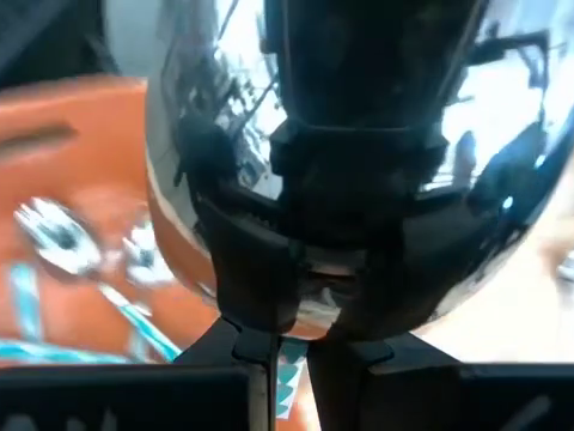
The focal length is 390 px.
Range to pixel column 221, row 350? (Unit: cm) about 6.2 cm
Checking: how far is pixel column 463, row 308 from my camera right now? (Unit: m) about 0.383 m
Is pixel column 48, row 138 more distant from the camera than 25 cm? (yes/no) no
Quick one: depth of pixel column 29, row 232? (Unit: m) about 0.234 m
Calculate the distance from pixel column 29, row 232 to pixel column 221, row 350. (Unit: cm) about 23.2 cm
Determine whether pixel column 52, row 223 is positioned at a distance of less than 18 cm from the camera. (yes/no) no
